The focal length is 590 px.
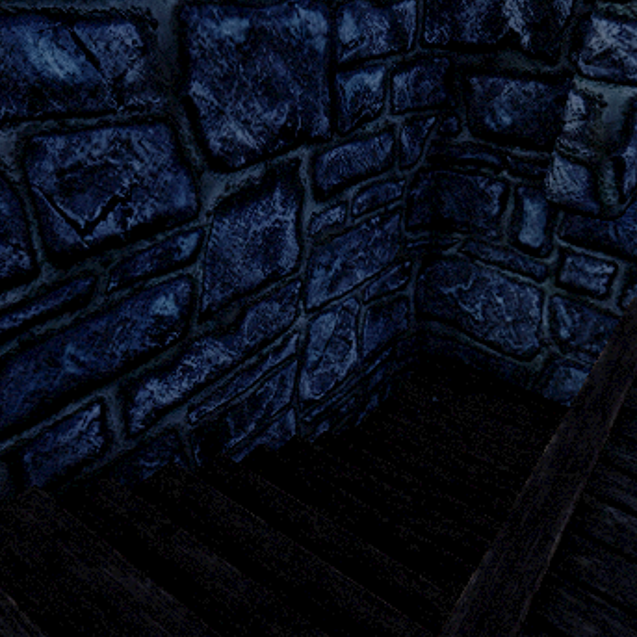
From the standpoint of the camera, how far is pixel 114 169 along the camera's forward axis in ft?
8.83

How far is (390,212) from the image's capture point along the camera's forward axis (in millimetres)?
4710

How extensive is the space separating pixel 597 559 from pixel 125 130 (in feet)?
8.14

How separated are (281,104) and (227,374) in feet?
5.44

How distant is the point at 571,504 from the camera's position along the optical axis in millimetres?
1997

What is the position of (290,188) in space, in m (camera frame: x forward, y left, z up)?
(3.64, 0.15, 0.81)

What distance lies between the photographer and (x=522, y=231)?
4.72 meters

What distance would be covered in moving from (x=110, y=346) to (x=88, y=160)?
915 mm

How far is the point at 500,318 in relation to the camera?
17.2 feet

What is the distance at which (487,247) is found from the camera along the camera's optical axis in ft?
16.4

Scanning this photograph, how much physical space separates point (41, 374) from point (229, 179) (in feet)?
4.22

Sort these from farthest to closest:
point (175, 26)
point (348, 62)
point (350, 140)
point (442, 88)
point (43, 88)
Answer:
point (442, 88) > point (350, 140) > point (348, 62) > point (175, 26) > point (43, 88)

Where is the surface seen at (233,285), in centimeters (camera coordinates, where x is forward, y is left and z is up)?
(357, 47, 21)

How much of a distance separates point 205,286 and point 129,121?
102 cm

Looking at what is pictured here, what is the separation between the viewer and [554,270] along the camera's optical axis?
4687 mm

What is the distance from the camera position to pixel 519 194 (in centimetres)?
460

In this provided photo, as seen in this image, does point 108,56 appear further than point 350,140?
No

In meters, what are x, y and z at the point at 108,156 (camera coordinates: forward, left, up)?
(2.65, 0.88, 0.70)

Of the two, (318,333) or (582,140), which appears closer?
(582,140)

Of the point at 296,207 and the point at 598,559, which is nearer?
the point at 598,559

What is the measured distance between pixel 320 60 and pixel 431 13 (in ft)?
4.13

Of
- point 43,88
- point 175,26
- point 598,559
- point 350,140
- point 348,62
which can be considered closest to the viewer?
point 598,559

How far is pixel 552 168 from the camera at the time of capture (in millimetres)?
4117
